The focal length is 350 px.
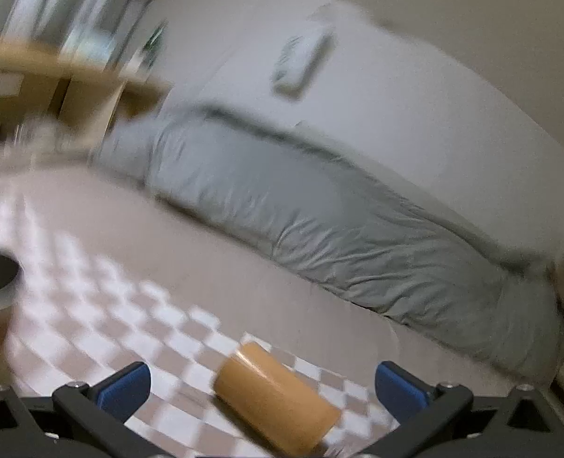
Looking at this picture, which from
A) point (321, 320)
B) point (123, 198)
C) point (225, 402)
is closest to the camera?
point (225, 402)

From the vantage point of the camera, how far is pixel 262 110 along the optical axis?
4.398 ft

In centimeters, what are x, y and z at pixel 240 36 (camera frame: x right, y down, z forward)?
(-15.8, -80.5, 127.9)

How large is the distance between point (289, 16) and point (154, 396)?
1.42 m

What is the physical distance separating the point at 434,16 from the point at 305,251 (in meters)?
0.96

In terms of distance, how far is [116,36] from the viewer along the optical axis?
1236 millimetres

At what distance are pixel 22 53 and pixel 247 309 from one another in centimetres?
78.4

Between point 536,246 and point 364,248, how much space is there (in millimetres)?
959

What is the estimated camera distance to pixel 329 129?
133.0 centimetres

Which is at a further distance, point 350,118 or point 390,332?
point 350,118

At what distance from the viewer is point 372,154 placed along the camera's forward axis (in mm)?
1332

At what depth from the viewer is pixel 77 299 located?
360mm

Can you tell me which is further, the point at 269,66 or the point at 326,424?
the point at 269,66

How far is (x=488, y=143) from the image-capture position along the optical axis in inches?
49.42

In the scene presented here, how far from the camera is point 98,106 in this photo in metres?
1.05

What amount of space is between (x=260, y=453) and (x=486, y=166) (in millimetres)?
1418

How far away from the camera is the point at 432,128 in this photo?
1.28m

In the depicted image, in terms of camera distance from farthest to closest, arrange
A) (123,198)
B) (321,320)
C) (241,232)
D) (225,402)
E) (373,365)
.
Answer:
(241,232), (123,198), (321,320), (373,365), (225,402)

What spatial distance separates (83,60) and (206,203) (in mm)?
575

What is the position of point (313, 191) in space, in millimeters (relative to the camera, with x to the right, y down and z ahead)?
(100, -120, 1100)

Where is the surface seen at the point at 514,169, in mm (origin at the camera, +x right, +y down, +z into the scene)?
(1003, -292, 1258)

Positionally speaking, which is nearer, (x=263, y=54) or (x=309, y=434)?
(x=309, y=434)

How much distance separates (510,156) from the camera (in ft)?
4.11
